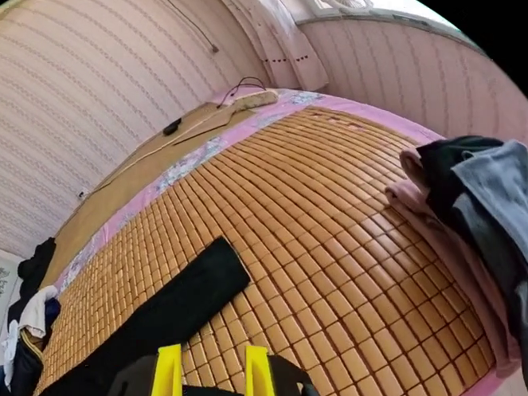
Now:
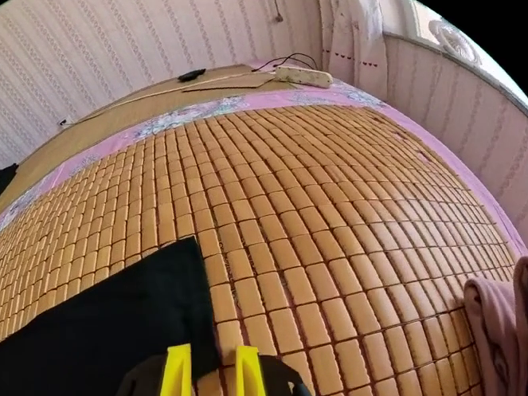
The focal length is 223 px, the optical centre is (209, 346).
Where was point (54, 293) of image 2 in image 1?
[144, 294]
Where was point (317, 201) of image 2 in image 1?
[284, 193]
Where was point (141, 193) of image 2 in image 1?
[182, 224]
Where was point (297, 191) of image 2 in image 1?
[272, 192]
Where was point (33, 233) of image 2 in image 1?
[107, 272]
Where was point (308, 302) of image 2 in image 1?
[291, 242]
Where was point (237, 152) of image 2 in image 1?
[232, 181]
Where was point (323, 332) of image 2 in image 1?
[303, 251]
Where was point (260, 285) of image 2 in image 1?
[265, 244]
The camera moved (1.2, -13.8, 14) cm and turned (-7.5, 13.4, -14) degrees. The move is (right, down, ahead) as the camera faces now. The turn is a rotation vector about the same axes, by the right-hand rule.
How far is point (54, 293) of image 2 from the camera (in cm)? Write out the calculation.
In image 1: (144, 294)
Lens distortion: too large to triangulate
Depth by eye ≈ 25.9 cm
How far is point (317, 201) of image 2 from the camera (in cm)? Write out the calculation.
In image 1: (284, 193)
Lens distortion: too large to triangulate
Depth by eye ≈ 20.2 cm
